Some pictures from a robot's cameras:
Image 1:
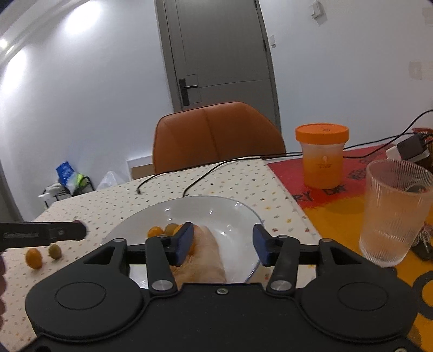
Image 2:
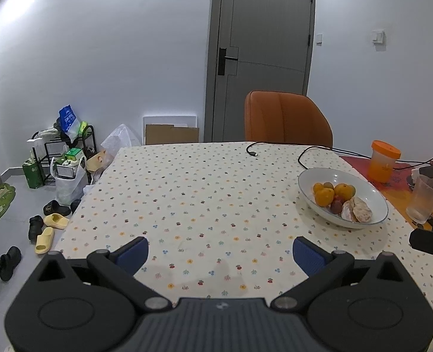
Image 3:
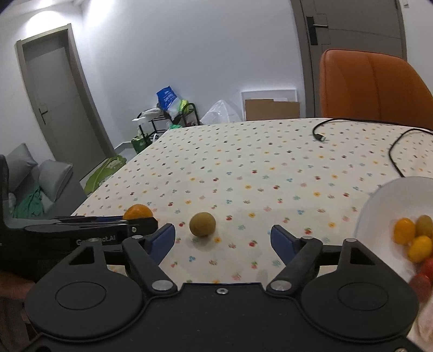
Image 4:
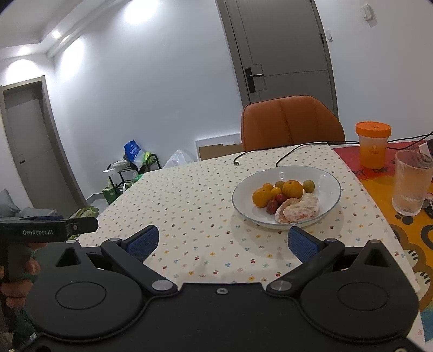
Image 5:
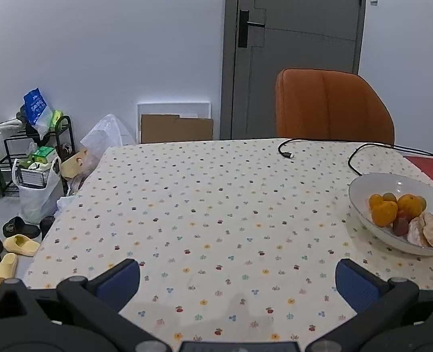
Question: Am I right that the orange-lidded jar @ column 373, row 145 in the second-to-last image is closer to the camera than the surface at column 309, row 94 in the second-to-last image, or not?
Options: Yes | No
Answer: Yes

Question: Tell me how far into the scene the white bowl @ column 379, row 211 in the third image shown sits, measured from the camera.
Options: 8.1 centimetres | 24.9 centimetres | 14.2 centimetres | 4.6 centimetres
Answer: 14.2 centimetres

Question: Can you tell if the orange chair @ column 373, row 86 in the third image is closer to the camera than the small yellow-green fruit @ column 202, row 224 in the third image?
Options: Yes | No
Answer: No

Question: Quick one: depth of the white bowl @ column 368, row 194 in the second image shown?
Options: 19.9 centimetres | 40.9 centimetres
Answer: 40.9 centimetres

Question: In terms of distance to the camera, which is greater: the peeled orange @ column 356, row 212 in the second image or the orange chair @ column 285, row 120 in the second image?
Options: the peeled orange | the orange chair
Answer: the orange chair

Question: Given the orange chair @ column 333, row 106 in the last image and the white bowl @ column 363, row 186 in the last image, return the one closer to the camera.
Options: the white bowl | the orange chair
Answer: the white bowl

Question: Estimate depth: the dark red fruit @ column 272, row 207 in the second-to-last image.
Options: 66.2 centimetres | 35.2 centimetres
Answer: 35.2 centimetres

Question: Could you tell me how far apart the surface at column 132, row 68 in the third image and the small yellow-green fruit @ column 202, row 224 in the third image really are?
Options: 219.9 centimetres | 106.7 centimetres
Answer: 219.9 centimetres

